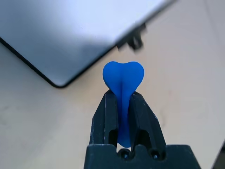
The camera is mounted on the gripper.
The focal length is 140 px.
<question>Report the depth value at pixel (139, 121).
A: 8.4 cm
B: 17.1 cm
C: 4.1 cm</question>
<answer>A</answer>
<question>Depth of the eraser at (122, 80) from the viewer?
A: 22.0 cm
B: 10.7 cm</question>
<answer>B</answer>
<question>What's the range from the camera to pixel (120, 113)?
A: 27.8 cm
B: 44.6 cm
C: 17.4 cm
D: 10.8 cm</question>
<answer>D</answer>
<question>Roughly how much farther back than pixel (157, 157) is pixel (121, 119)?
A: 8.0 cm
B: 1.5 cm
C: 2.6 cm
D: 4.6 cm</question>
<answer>D</answer>
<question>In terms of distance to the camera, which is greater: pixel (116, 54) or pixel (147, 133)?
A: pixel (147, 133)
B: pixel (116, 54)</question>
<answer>B</answer>
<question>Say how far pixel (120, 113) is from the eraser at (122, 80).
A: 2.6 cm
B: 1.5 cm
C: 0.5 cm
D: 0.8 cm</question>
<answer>A</answer>
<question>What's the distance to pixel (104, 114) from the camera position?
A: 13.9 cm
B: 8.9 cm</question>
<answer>B</answer>
